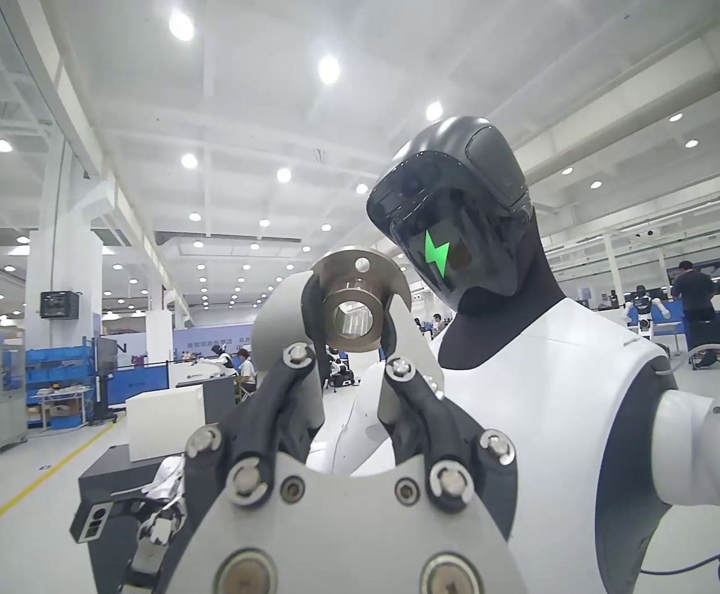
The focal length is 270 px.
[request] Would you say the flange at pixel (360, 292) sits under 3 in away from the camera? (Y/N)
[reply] N
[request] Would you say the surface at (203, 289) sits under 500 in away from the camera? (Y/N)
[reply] Y
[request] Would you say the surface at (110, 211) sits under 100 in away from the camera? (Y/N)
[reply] N
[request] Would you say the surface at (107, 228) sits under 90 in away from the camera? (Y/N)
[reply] N
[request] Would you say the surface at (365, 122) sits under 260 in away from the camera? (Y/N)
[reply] Y
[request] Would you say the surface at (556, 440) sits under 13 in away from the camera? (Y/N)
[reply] Y
